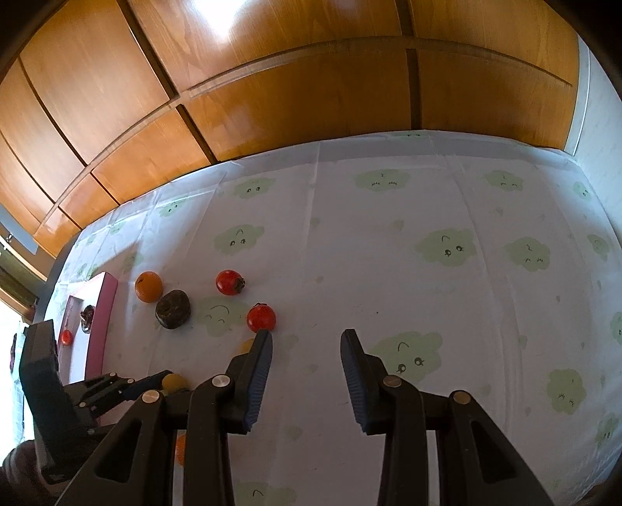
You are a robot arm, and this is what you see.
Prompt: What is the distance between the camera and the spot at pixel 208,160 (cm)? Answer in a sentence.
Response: I'd estimate 41.7 cm.

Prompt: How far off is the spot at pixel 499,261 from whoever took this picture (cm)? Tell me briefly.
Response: Approximately 18.0 cm.

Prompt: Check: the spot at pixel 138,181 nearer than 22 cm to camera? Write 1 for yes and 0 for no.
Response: 0

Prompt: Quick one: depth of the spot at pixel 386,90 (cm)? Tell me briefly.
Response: About 26.9 cm.

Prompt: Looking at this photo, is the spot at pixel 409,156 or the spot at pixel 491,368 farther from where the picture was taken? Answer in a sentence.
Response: It's the spot at pixel 409,156.

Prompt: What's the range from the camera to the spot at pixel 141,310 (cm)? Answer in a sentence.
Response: The camera is 26.3 cm from the spot at pixel 141,310.

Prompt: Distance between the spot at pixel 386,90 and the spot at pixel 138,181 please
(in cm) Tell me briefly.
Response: roughly 56.6 cm

